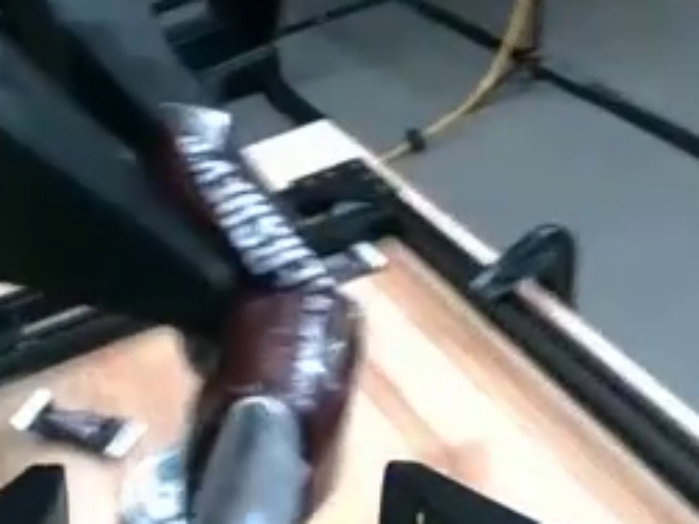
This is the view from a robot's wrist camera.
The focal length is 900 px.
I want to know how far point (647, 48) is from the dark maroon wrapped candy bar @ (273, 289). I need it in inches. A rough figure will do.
111

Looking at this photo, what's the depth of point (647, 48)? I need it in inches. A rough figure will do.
109

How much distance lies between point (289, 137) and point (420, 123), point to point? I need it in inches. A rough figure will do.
71

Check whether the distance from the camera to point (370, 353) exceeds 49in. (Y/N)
N.

